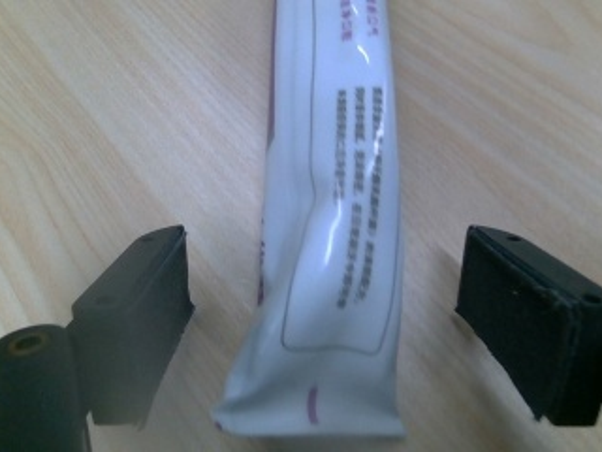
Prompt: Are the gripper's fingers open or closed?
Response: Open

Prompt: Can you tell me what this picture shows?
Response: A white tube with printed text lies on a light wood-grain surface between two black gripper fingers.

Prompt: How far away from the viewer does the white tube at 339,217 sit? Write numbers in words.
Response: Nine centimetres.

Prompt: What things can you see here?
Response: A white tube, a wooden surface and black gripper fingers

